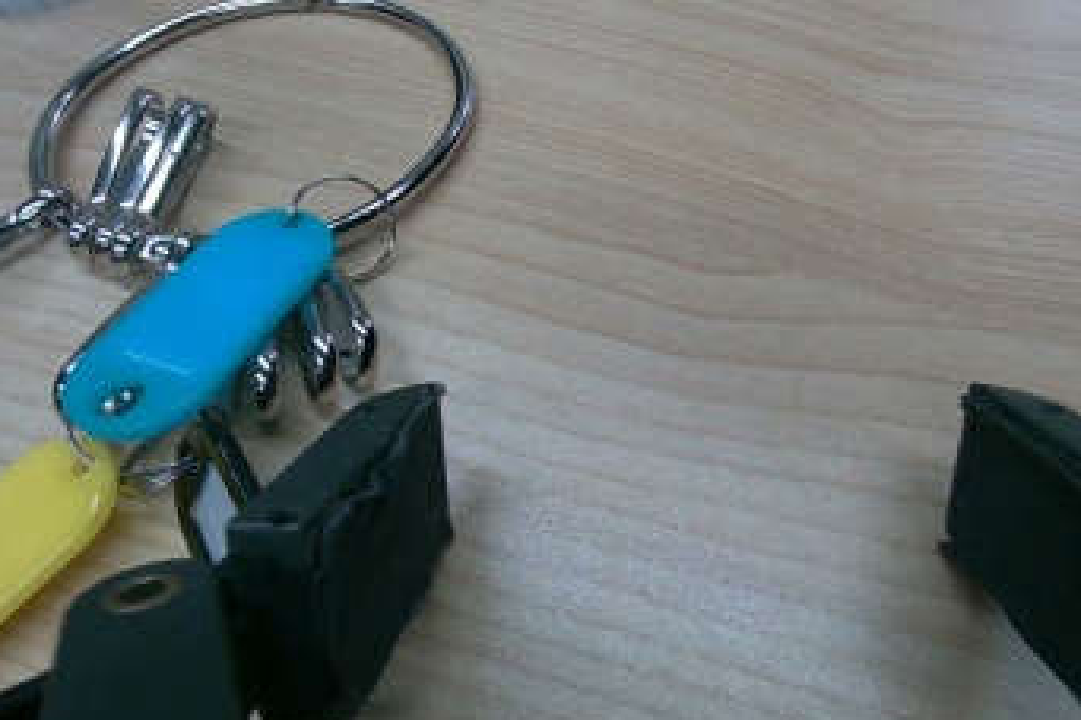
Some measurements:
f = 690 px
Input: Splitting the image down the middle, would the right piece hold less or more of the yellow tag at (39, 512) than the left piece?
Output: less
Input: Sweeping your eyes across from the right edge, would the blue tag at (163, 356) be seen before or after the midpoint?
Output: after
